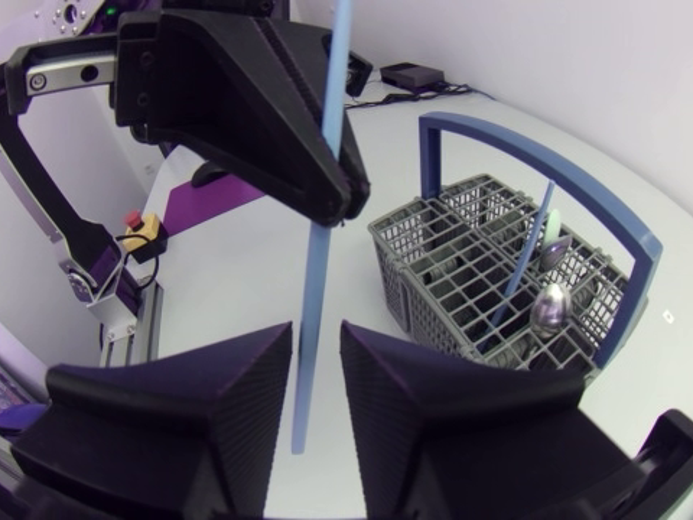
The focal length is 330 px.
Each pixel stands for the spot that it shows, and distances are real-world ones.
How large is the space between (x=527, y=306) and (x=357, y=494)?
20.6 cm

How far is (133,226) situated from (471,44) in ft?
3.14

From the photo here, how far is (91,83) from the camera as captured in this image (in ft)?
0.25

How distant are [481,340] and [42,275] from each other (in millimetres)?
1765

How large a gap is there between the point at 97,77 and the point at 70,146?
2296 millimetres

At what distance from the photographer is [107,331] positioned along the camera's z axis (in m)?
0.37

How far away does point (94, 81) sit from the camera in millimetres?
77

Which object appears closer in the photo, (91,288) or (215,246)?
(91,288)

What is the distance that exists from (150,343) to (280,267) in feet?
0.71

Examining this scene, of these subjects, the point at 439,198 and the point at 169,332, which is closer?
the point at 439,198

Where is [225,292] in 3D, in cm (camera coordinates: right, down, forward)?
(-17.3, 4.8, 45.0)

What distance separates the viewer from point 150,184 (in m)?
2.52

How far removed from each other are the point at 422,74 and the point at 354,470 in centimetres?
100.3

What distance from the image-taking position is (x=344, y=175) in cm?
7.4

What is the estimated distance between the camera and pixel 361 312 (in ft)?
1.24

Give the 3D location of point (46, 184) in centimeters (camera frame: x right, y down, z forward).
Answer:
(-36.3, -8.8, 26.8)

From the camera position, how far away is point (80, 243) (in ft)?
1.02

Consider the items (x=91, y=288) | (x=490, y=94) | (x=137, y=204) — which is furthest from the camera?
(x=137, y=204)

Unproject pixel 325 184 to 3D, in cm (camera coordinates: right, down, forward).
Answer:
(-0.5, -1.7, 7.3)

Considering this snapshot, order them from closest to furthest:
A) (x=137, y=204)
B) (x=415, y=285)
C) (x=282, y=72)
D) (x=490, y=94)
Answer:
(x=282, y=72)
(x=415, y=285)
(x=490, y=94)
(x=137, y=204)

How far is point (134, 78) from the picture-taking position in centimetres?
7.8

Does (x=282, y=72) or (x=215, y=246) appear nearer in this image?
(x=282, y=72)

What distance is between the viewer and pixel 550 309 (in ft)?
0.57
